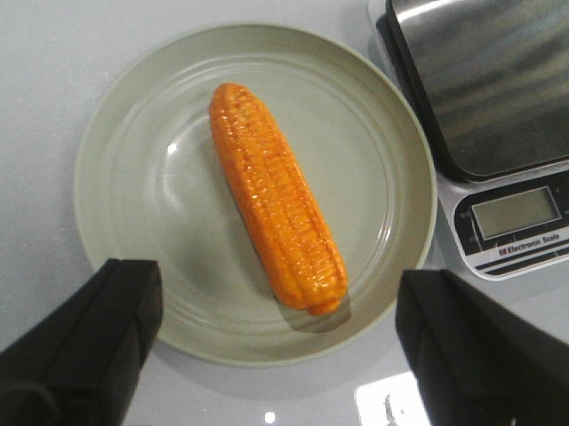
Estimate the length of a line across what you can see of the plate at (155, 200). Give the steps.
Real span ≈ 19.5 cm
Edge pixels: (136, 62), (378, 320)
Apparent span = √((378 − 136)² + (320 − 62)²) = 354 px
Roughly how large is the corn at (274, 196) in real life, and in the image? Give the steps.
Real span ≈ 13.3 cm
Edge pixels: (227, 84), (323, 313)
Apparent span = √((323 − 227)² + (313 − 84)²) = 248 px
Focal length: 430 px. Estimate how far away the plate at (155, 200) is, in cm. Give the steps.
Depth = focal length × real span / apparent span = 430 × 19.5 / 354 = 23.7 cm
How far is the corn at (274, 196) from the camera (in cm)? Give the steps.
Depth = focal length × real span / apparent span = 430 × 13.3 / 248 = 23.1 cm
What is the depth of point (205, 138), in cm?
26.4
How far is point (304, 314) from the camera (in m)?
0.239
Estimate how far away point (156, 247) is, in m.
0.240
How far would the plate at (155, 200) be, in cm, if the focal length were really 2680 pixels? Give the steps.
Depth = focal length × real span / apparent span = 2680 × 19.5 / 354 = 147.6 cm
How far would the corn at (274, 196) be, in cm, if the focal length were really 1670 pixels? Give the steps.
Depth = focal length × real span / apparent span = 1670 × 13.3 / 248 = 89.6 cm
